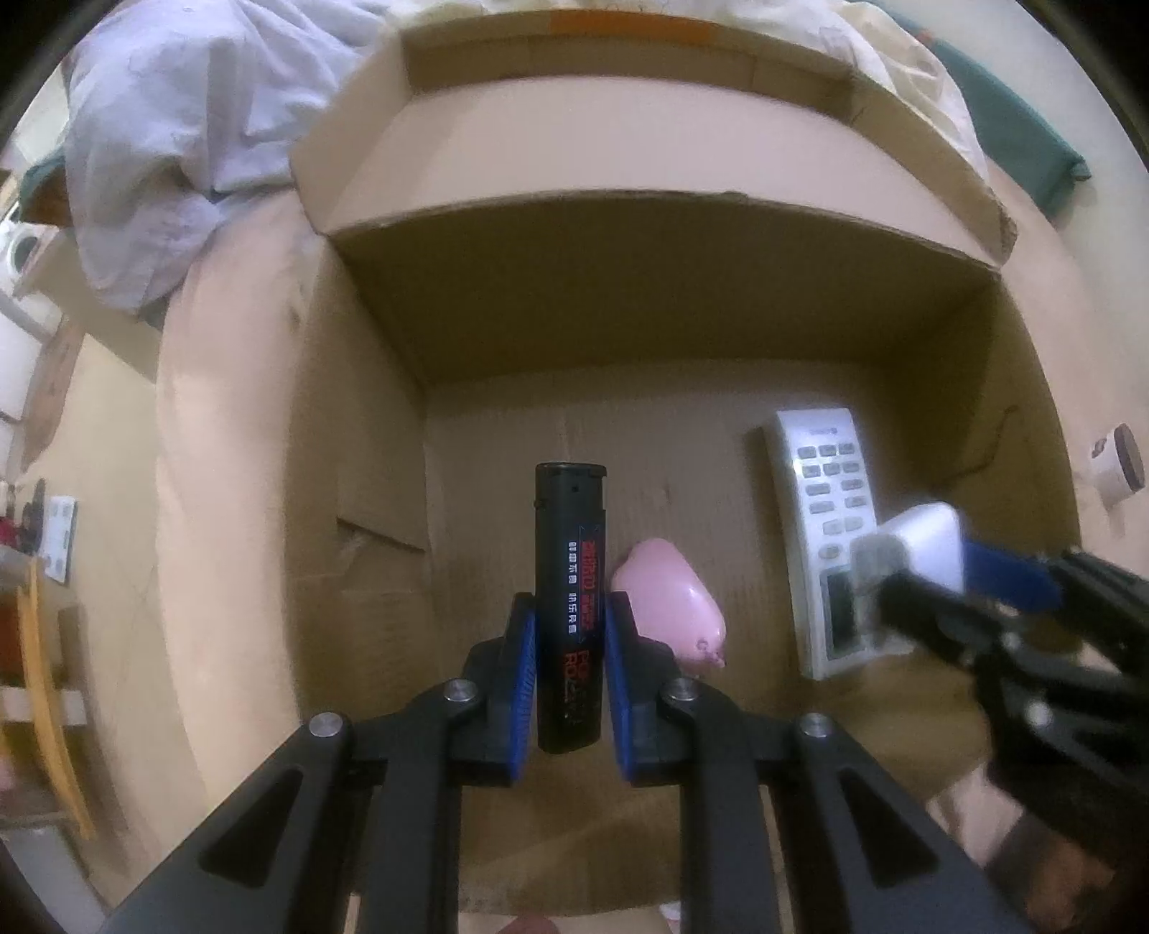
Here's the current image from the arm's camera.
The actual distance between the black lighter seen at (571, 575) and the open cardboard box seen at (374, 432) is close to 3.4 in.
A gripper closing on the black lighter seen at (571, 575) needs an opening of about 0.7 in.
In this photo, of the white remote control seen at (826, 518) and the black lighter seen at (571, 575), the one closer to the camera is the black lighter.
